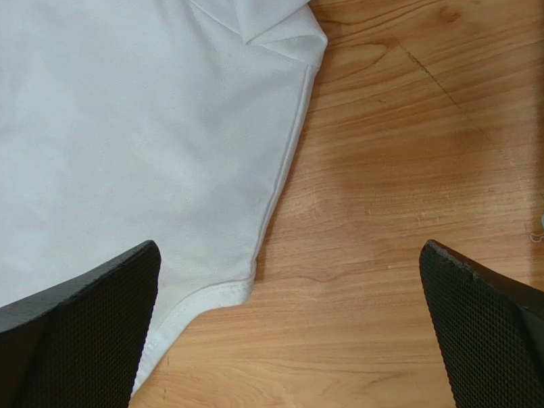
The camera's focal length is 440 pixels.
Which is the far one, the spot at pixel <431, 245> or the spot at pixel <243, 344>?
the spot at pixel <243, 344>

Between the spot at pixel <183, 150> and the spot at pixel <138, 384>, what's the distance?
17.4 centimeters

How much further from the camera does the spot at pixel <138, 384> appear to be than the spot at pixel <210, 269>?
4.3 centimeters

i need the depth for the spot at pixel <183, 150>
26.0 centimeters

